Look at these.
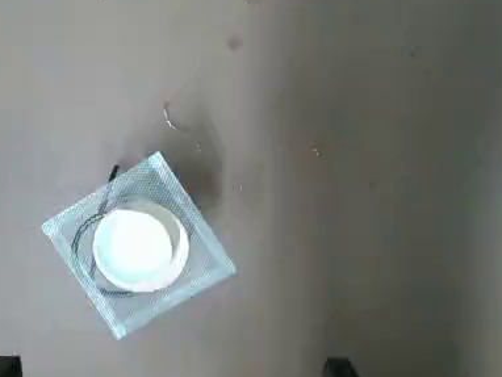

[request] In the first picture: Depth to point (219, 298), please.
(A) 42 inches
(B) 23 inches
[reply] B
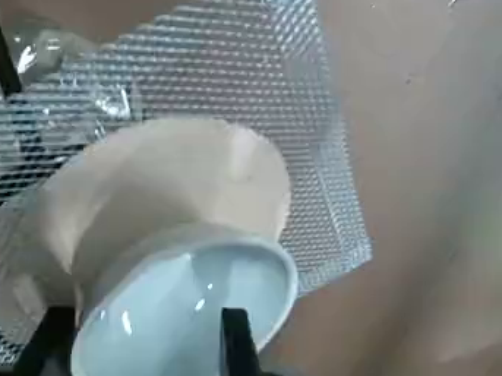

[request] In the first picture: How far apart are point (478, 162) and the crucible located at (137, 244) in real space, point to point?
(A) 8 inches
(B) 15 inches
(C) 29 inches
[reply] B
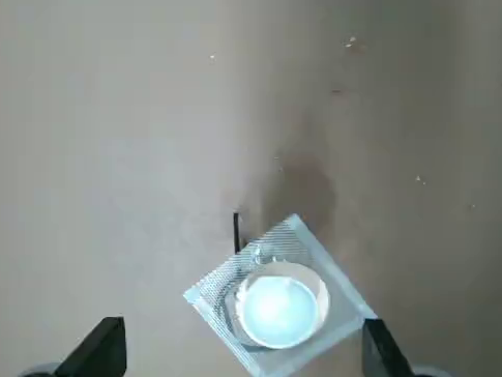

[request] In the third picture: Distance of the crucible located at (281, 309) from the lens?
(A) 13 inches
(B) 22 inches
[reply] A
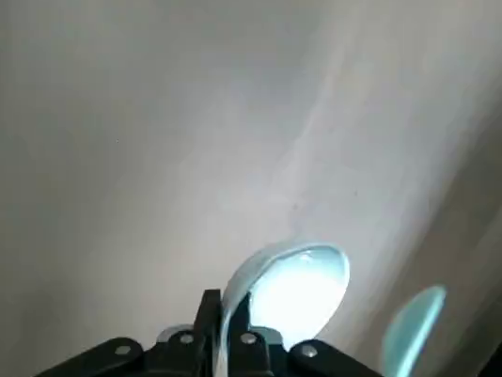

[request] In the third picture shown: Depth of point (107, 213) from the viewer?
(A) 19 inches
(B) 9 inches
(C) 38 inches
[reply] A
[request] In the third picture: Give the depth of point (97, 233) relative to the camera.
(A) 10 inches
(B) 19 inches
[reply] B
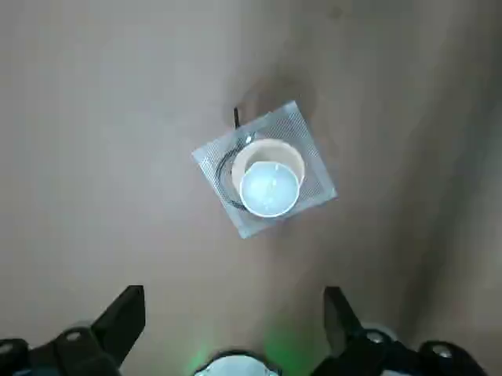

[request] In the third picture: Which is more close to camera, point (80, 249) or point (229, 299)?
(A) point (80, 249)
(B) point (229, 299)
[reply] B
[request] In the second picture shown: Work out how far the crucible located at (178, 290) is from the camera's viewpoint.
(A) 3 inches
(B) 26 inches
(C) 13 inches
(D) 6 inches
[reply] D
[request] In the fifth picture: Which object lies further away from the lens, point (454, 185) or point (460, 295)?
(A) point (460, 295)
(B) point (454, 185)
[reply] A
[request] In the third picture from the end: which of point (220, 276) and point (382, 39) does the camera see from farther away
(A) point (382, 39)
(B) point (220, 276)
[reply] A
